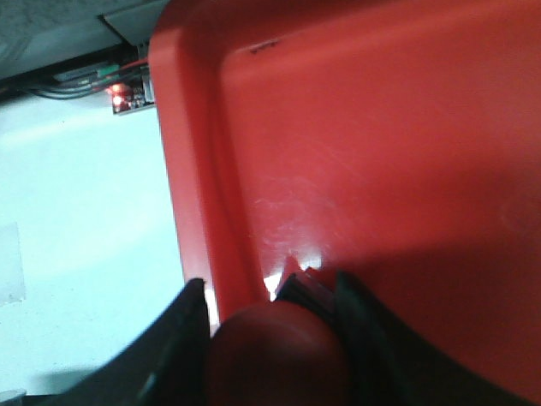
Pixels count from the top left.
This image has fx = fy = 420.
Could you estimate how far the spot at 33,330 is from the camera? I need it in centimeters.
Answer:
21.3 centimeters
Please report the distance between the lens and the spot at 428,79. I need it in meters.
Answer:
0.190 meters
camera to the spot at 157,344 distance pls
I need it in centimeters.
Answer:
8.1 centimeters
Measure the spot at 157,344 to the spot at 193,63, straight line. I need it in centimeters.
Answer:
14.3 centimeters
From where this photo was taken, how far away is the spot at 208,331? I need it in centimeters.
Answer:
10.6 centimeters
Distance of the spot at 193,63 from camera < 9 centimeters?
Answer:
Nope
